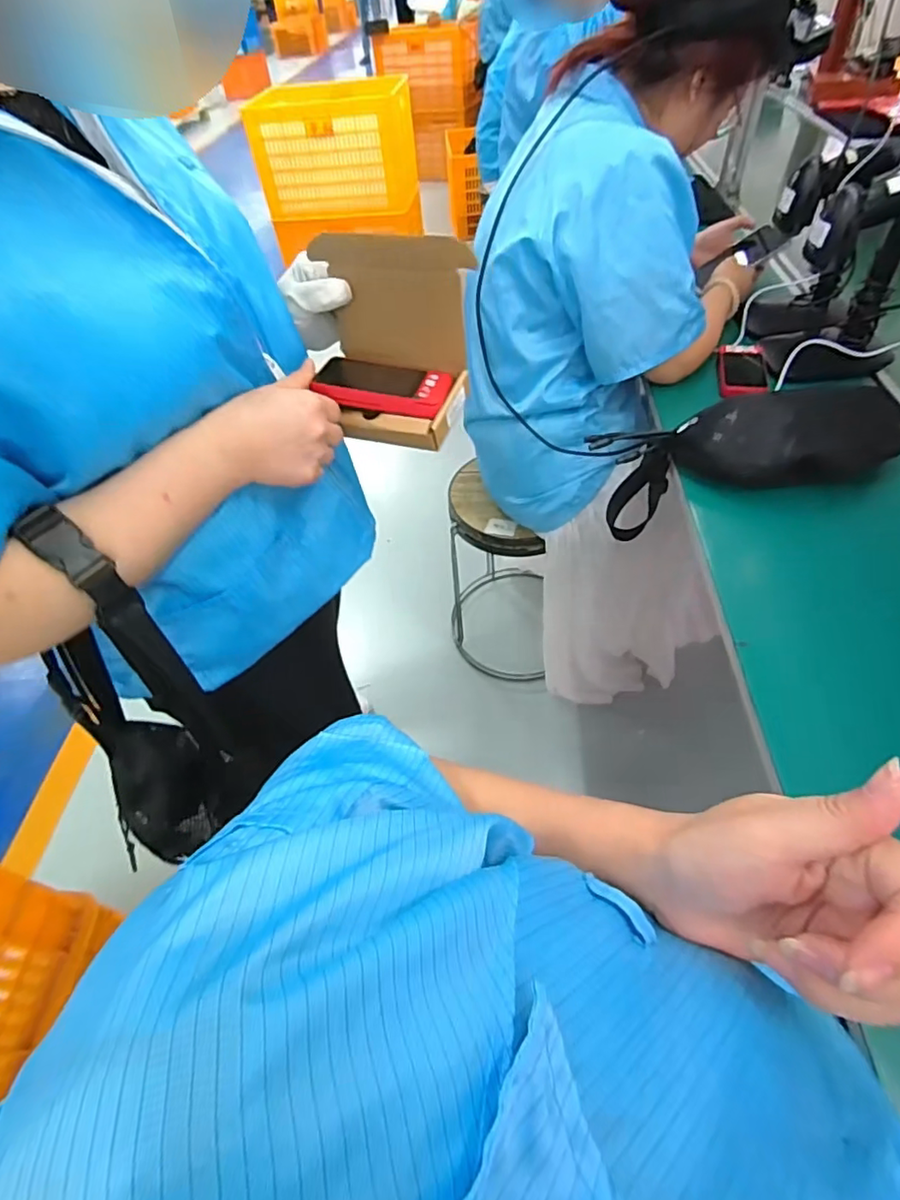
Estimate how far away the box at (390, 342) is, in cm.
48.4
